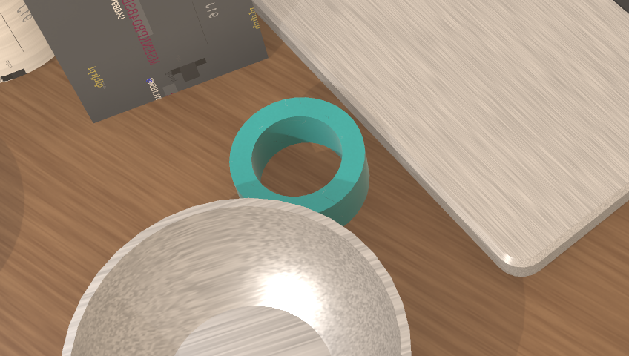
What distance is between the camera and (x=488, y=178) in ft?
1.356

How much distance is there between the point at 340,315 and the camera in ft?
1.307

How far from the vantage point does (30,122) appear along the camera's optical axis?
46.3 centimetres

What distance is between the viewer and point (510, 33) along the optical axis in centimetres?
44.0

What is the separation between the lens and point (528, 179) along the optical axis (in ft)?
1.349

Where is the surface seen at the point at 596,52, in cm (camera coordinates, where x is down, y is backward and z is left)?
(-4.5, -43.1, -10.1)

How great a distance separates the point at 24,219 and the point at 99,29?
0.080m

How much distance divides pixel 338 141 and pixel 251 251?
5.1cm

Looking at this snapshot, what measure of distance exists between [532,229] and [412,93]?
0.223 ft

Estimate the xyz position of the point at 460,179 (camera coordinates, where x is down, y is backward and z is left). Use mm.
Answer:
(1, -414, -50)

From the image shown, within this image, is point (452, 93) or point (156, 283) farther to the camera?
point (452, 93)

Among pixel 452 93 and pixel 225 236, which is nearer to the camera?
pixel 225 236

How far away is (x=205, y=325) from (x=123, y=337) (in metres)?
0.029

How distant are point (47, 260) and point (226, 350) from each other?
0.257ft

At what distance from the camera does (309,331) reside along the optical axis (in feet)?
1.325

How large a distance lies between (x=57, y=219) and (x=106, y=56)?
0.063 meters

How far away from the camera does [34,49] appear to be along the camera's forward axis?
45.8 centimetres

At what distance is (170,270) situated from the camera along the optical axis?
1.328ft

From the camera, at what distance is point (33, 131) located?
0.461 meters

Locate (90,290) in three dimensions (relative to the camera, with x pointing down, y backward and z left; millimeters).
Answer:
(36, -388, 72)
